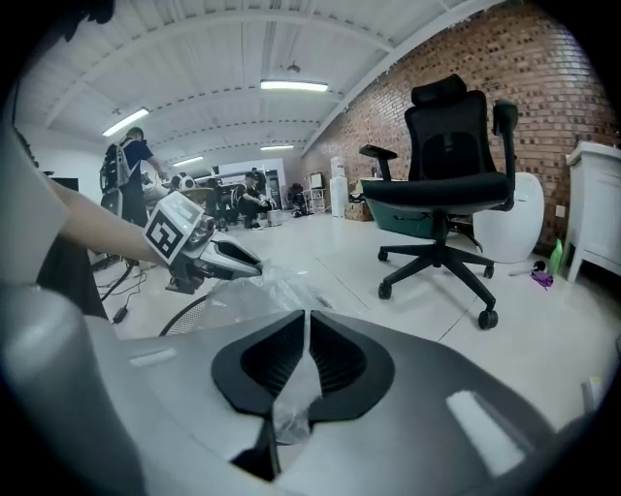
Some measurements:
Identify whichever of the spot at [248, 214] and the spot at [231, 187] lies farther from the camera.
The spot at [231, 187] is the farther one.

Find the depth of the spot at [244, 167]. Report lengths in feet.
Its depth is about 17.4 ft.

For the spot at [310, 214] and the spot at [391, 224], whose distance to the camera is larger?
The spot at [310, 214] is deeper.

As seen in the photo, which lies farther from the camera: the spot at [295, 144] or the spot at [191, 128]?
My answer is the spot at [295, 144].

What's the length of the vector from the spot at [310, 214] to the spot at [244, 167], in feet?
Approximately 12.1 ft.

